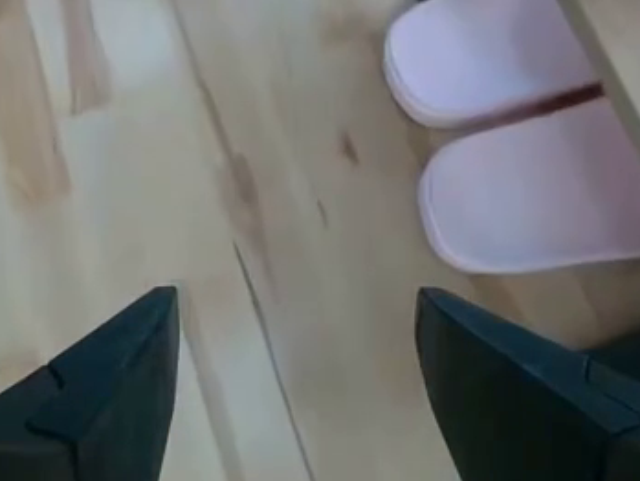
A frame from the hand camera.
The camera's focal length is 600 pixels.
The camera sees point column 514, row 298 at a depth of 35.1 cm.
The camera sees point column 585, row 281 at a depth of 35.1 cm.
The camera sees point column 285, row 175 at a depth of 36.9 cm.
